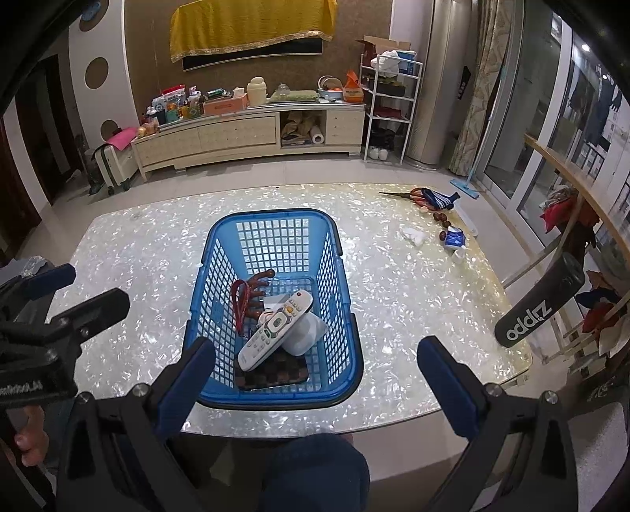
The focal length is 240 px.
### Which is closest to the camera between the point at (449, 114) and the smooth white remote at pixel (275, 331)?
the smooth white remote at pixel (275, 331)

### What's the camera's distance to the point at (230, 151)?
approx. 1.58 metres

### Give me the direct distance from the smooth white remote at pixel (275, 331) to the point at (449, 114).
approx. 1.99 metres

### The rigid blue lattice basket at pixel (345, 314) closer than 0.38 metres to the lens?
yes

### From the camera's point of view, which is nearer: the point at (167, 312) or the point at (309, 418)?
the point at (309, 418)

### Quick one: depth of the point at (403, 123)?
approx. 1.59 metres

